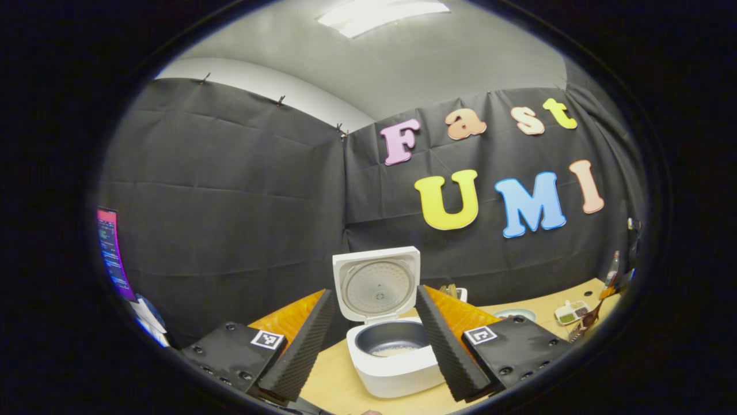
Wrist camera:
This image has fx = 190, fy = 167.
Range to the spot at (376, 233)? Roughly is fine. Answer in a sentence. The distance between the lens and the spot at (376, 233) is 110 centimeters.
Checking: how far is the spot at (460, 157) from my camera right now? Roughly is fine. Answer in a sentence. The spot at (460, 157) has a depth from the camera of 86 centimeters.
What's the distance to the spot at (478, 285) from the camera position? Roughly is fine. Answer in a sentence. The spot at (478, 285) is at a depth of 71 centimeters.
From the spot at (460, 157), how far is the spot at (397, 166)? Roughly is fine. Answer in a sentence. The vector from the spot at (460, 157) to the spot at (397, 166) has a length of 39 centimeters.
closer to camera: the spot at (261, 255) or the spot at (397, 166)? Answer in a sentence. Of the spot at (261, 255) and the spot at (397, 166), the one in front from the camera's view is the spot at (261, 255).
Tell me the distance from the viewpoint to the spot at (299, 156). Roughly is fine. Answer in a sentence. The range from the camera to the spot at (299, 156) is 105 centimeters.
Can you tell if the spot at (321, 218) is more than 300 centimeters away from the camera? True or false? false
How long would a straight line from the spot at (321, 218) to the spot at (261, 255) be? Roughly is fine. Answer in a sentence. Between the spot at (321, 218) and the spot at (261, 255), the distance is 47 centimeters.
